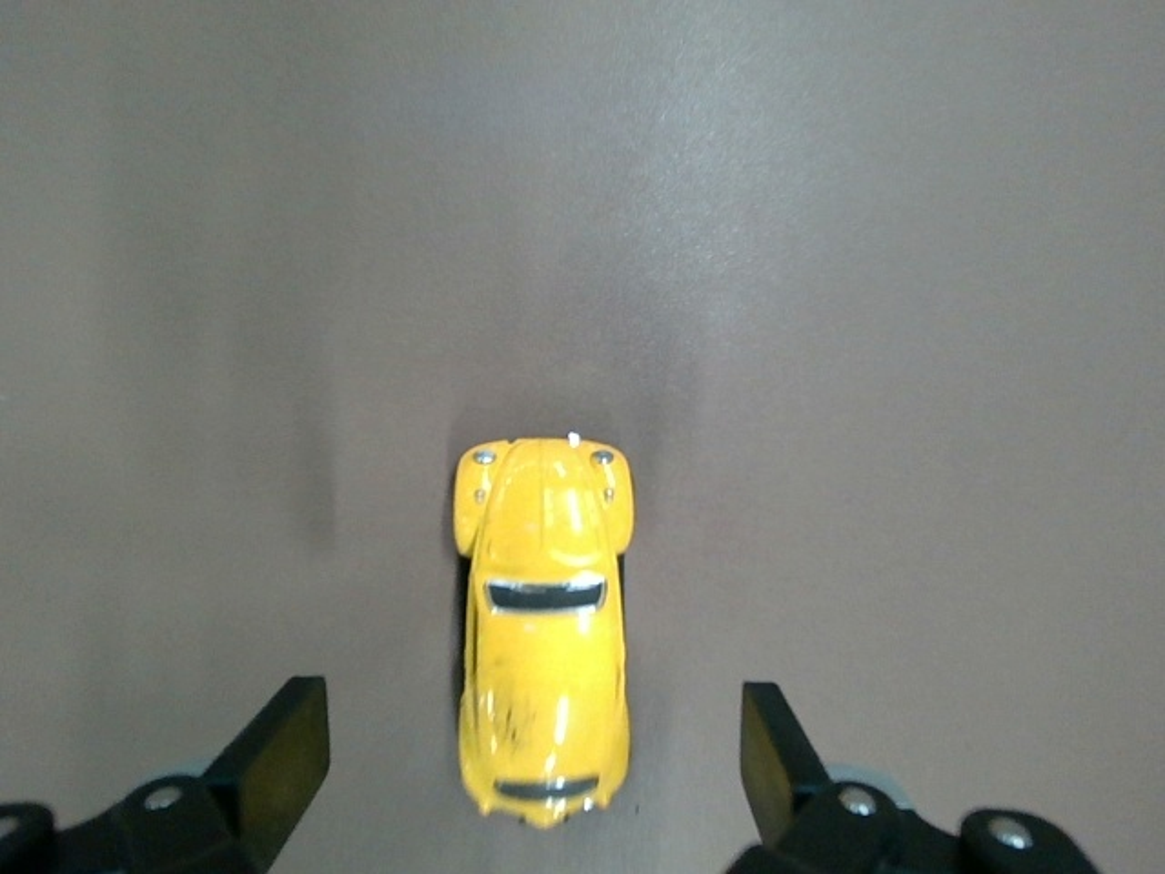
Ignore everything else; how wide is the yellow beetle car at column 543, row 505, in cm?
3.9
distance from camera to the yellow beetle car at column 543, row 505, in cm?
17.0
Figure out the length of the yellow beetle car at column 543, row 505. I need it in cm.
9.6
